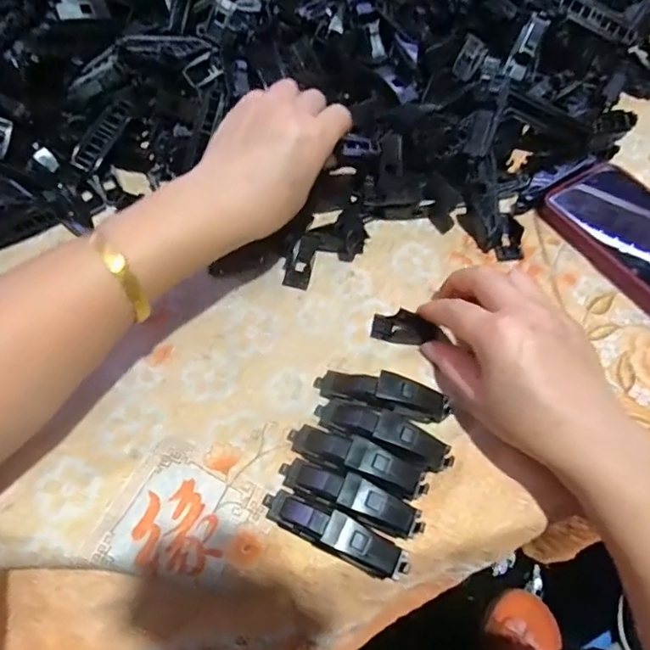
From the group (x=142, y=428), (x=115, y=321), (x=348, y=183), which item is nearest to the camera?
(x=115, y=321)

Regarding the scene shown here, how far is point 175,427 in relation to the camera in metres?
0.32

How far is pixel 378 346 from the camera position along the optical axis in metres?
0.34

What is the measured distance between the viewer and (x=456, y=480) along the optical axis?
0.30 metres

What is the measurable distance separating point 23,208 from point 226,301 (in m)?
0.18

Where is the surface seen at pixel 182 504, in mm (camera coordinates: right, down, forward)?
(-81, 102, 296)

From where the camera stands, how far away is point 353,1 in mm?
447

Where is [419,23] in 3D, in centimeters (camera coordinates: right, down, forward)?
(7.6, -24.2, 41.6)

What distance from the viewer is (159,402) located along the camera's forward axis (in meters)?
0.33

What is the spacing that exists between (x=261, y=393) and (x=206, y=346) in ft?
0.17

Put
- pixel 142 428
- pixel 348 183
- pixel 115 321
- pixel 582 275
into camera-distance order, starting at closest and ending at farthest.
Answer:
1. pixel 115 321
2. pixel 142 428
3. pixel 582 275
4. pixel 348 183

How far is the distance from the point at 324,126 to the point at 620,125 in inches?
10.53

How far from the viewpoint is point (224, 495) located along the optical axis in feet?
0.98

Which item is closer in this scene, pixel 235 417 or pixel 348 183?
pixel 235 417

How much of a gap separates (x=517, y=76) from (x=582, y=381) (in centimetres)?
26.3

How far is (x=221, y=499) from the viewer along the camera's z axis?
0.30 meters

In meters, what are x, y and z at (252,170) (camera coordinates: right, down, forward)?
(-0.042, -0.089, 0.297)

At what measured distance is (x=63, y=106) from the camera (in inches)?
17.09

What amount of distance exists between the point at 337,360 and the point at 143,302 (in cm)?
12.5

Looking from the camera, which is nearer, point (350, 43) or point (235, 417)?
point (235, 417)

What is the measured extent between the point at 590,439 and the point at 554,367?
39 mm

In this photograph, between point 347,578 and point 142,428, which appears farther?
point 142,428

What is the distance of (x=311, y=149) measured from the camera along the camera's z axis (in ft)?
1.01
